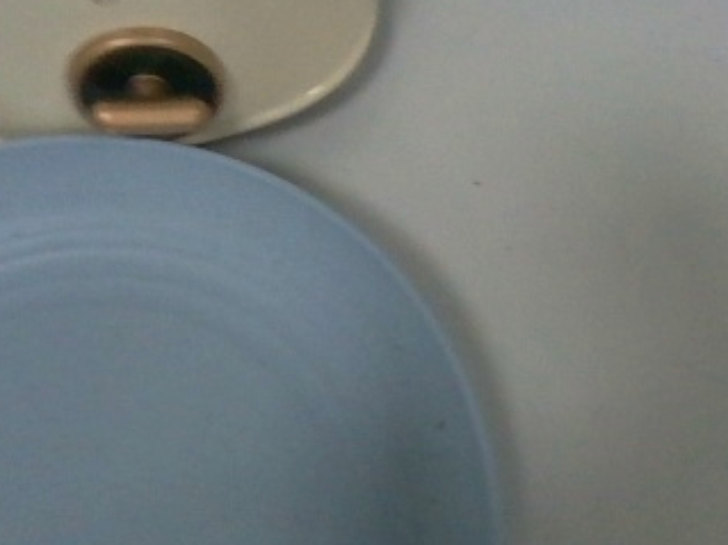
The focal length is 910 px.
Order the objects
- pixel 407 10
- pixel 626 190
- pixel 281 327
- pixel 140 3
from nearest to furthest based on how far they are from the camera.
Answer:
pixel 140 3 → pixel 281 327 → pixel 626 190 → pixel 407 10

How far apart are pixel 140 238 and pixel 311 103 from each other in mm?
62

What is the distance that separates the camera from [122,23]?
0.763 ft

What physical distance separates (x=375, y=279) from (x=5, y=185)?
0.349 feet

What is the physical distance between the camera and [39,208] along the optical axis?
0.264 metres

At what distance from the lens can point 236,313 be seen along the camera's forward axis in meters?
0.255

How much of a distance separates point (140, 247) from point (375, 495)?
9.9 cm

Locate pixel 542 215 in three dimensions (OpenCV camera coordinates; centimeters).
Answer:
(5.3, -1.7, 27.0)

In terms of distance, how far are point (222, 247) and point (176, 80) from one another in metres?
0.044

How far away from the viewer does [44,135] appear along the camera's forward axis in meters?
0.266

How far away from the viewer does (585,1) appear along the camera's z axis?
30.8 cm

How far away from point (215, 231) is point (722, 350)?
144 millimetres

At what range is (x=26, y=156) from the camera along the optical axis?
25.8 cm

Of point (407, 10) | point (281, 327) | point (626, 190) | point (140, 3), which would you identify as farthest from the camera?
point (407, 10)

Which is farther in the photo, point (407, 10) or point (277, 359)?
point (407, 10)

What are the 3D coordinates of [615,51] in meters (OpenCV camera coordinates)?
(0.081, -0.071, 0.298)

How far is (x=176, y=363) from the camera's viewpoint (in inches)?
9.91

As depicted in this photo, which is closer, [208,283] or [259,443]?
[259,443]

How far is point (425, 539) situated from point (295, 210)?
9.2 centimetres

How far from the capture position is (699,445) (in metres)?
0.233

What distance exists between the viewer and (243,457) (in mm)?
237

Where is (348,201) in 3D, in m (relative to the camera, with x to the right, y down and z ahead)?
(-0.004, -0.021, 0.278)

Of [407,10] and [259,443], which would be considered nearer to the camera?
[259,443]
